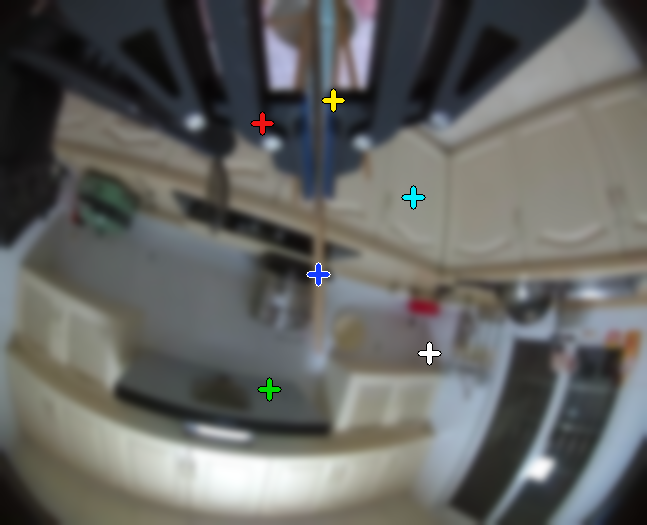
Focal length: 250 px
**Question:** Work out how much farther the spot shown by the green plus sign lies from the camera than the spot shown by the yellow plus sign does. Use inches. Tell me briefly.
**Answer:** Estimated 43.1 inches.

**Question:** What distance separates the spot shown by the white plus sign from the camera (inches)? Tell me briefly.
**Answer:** I'd estimate 63.4 inches.

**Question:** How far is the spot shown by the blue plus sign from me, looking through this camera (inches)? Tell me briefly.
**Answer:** The spot shown by the blue plus sign sits about 5.7 inches away.

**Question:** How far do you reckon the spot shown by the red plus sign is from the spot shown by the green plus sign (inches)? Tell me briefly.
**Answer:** Best guess: 53.3 inches.

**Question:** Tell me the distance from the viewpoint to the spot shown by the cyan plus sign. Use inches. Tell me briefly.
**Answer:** Roughly 41.7 inches from the viewpoint.

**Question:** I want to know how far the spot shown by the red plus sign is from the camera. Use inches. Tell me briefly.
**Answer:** I'd say 2.7 inches.

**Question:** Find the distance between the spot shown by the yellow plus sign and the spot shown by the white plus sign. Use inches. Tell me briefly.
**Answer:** Roughly 74.9 inches in a straight line.

